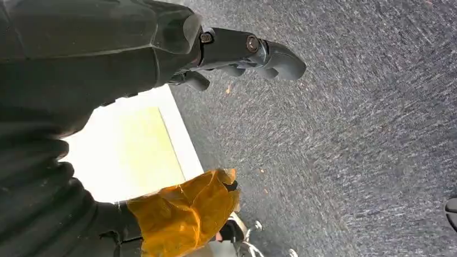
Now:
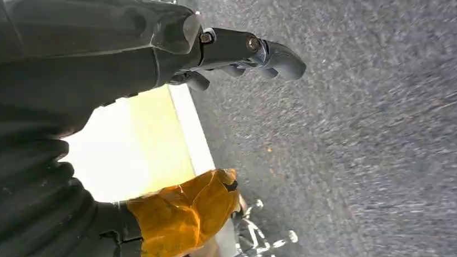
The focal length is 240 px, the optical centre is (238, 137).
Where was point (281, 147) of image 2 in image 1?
[273, 167]
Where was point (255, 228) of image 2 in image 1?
[256, 251]
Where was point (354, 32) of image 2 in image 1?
[322, 58]
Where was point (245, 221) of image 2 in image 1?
[245, 244]
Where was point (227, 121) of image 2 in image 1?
[220, 147]
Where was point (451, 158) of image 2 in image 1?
[419, 161]
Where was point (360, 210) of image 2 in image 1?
[351, 220]
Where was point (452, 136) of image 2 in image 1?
[416, 141]
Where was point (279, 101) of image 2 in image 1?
[266, 123]
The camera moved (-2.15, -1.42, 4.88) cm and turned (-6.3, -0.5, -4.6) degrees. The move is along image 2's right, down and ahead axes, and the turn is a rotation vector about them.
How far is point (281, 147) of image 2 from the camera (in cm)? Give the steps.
Same point in image 1: (273, 167)
Lens distortion: small
Without the rotation = (273, 167) rotated by (6.3, 0.5, 4.6) degrees = (273, 143)
Disparity in x = 273 - 281 = -8 px, too small to triangulate
Depth ≈ 87.4 cm
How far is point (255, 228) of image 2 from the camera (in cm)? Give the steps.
Same point in image 1: (256, 251)
Lens distortion: small
Without the rotation = (256, 251) rotated by (6.3, 0.5, 4.6) degrees = (249, 221)
Disparity in y = 221 - 228 = -7 px, too small to triangulate
Depth ≈ 106.4 cm
